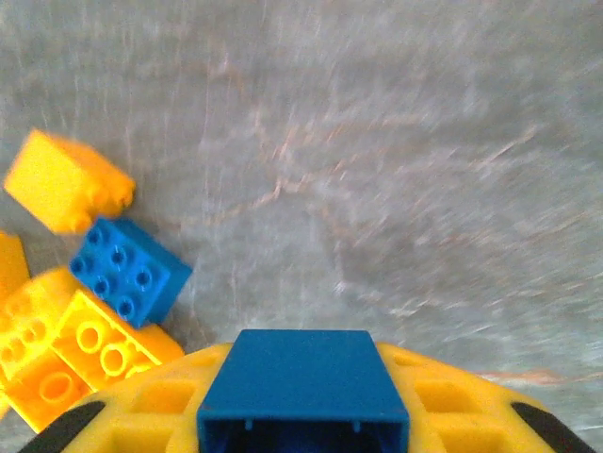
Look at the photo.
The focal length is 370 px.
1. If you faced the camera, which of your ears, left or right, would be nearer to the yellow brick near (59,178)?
right
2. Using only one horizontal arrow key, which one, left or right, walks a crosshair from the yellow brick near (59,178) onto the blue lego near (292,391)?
right
